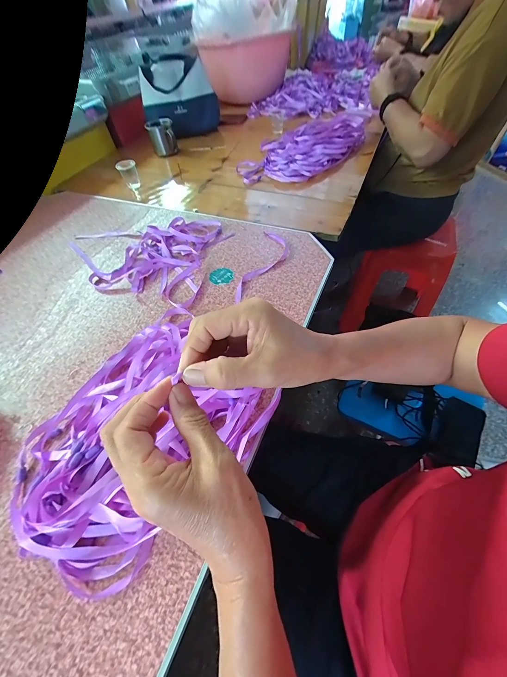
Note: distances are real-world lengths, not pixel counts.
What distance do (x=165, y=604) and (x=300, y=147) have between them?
2.996ft

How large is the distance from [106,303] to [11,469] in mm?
270

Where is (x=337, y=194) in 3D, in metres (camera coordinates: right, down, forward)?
(0.199, -0.339, 0.615)

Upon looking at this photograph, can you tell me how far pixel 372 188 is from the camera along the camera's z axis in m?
0.814

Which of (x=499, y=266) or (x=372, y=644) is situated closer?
(x=372, y=644)

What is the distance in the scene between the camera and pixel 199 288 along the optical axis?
46.5 cm

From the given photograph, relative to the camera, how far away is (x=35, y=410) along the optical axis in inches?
13.95

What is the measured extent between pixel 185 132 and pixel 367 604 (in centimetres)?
126.6

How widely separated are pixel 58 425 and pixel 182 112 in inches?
40.12

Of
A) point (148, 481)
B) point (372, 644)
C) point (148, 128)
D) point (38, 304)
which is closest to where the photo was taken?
point (148, 481)

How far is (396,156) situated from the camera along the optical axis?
0.722m

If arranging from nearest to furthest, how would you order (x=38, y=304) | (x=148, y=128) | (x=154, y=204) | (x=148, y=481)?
(x=148, y=481) → (x=38, y=304) → (x=154, y=204) → (x=148, y=128)

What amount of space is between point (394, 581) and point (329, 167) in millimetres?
815

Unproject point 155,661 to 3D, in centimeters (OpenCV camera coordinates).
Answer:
(-8.2, 26.9, 21.7)

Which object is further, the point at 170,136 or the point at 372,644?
the point at 170,136

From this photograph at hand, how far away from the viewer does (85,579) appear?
248 millimetres

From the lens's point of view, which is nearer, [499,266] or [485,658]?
[485,658]

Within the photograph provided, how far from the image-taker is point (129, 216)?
635 millimetres

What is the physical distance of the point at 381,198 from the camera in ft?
2.687

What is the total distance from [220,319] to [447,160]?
0.796m

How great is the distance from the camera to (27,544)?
0.813ft

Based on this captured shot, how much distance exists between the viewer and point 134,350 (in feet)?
1.287

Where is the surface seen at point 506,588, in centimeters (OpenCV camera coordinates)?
(17.3, 17.0, 17.8)
